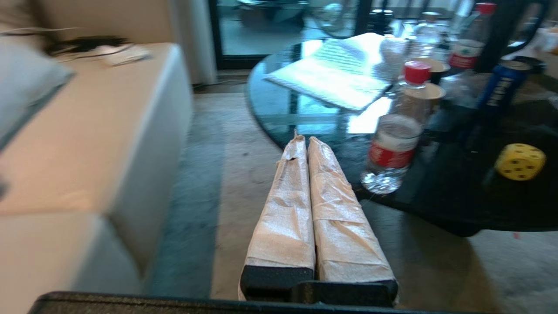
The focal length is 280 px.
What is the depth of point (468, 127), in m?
0.644
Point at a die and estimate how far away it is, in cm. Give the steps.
Position in the image: (520, 161)
Opposite edges: (511, 179), (529, 145)
Apparent span = sqrt((529 - 511)**2 + (179 - 145)**2) = 38 px
Real span ~ 6.9 cm
Depth = focal length * real span / apparent span = 280 * 6.9 / 38 = 50.8 cm
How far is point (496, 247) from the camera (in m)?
0.905
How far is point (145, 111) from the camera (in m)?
0.691
